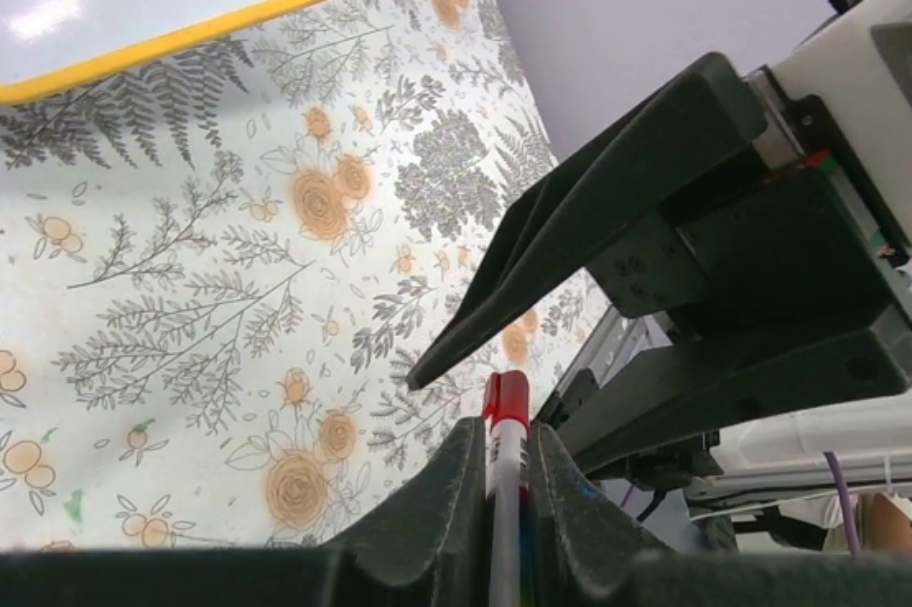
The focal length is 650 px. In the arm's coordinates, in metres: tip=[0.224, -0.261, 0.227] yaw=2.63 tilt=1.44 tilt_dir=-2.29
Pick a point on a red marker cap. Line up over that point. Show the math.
Red marker cap: pixel (506, 400)
Spot straight below the gripper: (68, 521)
Gap right in the picture ≈ 0.030 m
Gap up in the picture ≈ 0.022 m
Picture right, in the arm's axes = (cos(yaw), sin(yaw)) = (cos(2.63), sin(2.63)) = (-0.872, 0.490)
Picture up, in the arm's axes = (-sin(yaw), cos(yaw)) = (-0.490, -0.872)
Move = gap right * picture right + gap up * picture up = 0.030 * (-0.872, 0.490) + 0.022 * (-0.490, -0.872) = (-0.037, -0.004) m
Goal = tip + move = (0.224, -0.261) + (-0.037, -0.004) = (0.187, -0.265) m
Length of the move = sqrt((-0.037)^2 + (-0.004)^2) = 0.037 m
Lined up before the move (within 0.02 m)? 0.037 >= 0.02, so no
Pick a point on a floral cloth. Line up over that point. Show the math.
Floral cloth: pixel (251, 219)
Spot straight below the gripper: (68, 521)
Gap right in the picture ≈ 0.042 m
Gap up in the picture ≈ 0.168 m
Picture right, in the arm's axes = (cos(yaw), sin(yaw)) = (cos(2.63), sin(2.63)) = (-0.872, 0.490)
Picture up, in the arm's axes = (-sin(yaw), cos(yaw)) = (-0.490, -0.872)
Move = gap right * picture right + gap up * picture up = 0.042 * (-0.872, 0.490) + 0.168 * (-0.490, -0.872) = (-0.119, -0.126) m
Goal = tip + move = (0.224, -0.261) + (-0.119, -0.126) = (0.105, -0.387) m
Length of the move = sqrt((-0.119)^2 + (-0.126)^2) = 0.173 m
Lined up before the move (within 0.02 m)? 0.173 >= 0.02, so no
